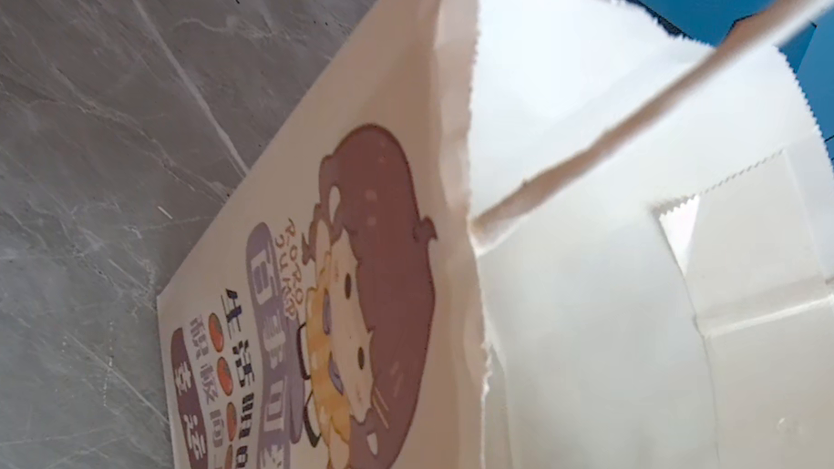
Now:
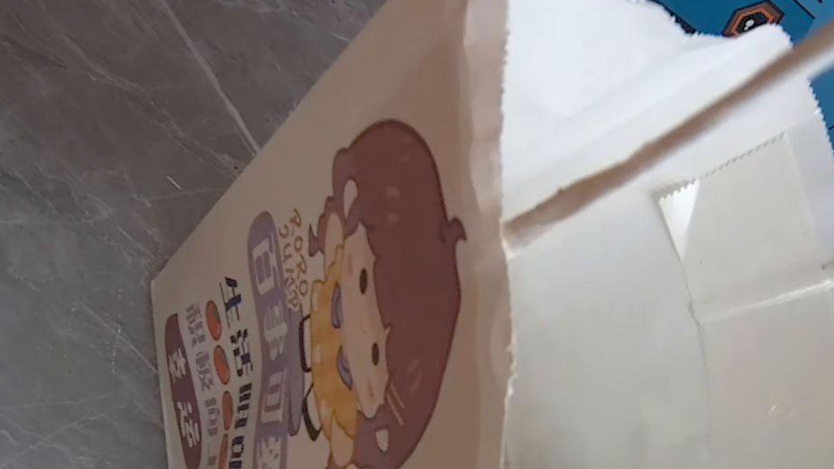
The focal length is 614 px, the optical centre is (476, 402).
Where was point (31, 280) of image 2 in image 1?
[21, 316]
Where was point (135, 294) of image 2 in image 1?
[126, 326]
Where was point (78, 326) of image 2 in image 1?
[69, 360]
